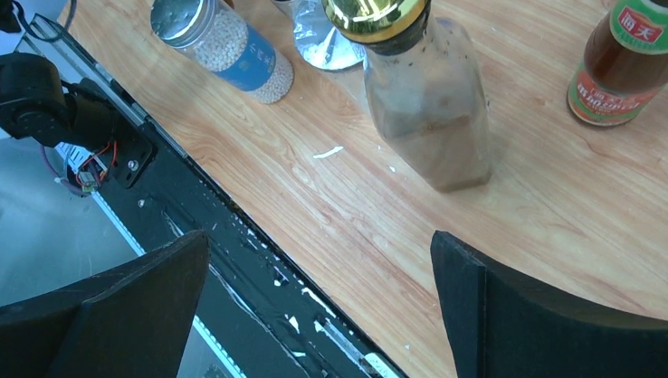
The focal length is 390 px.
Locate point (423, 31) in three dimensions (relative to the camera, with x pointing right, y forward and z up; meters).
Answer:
(0.030, 0.132, 0.054)

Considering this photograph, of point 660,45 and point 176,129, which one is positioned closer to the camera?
point 660,45

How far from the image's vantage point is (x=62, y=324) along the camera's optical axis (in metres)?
0.070

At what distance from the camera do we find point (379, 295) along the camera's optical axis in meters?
0.365

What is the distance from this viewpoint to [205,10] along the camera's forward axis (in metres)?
0.306

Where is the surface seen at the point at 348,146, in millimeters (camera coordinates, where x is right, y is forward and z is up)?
(15, 399, 44)

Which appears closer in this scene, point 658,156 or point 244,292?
point 658,156

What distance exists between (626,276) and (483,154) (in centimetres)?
15.7

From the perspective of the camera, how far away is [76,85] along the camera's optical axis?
0.541m

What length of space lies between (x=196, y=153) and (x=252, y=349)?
0.239 meters

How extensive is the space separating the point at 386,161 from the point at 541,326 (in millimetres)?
315

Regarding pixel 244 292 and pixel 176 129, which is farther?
pixel 176 129

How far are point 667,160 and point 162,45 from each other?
0.571 metres

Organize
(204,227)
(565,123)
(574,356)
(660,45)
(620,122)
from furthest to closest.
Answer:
(204,227), (565,123), (620,122), (660,45), (574,356)

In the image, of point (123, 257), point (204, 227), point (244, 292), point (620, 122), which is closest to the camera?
point (620, 122)

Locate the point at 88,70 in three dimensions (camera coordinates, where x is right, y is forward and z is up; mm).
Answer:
(-375, 588, 181)

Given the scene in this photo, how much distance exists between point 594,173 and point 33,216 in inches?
28.50

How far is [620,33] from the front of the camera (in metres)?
0.202

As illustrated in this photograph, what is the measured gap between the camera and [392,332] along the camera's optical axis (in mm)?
355

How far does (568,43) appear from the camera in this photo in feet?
1.088

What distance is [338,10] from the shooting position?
0.119m

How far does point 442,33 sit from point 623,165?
0.795 feet

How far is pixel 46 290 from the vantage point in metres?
0.547
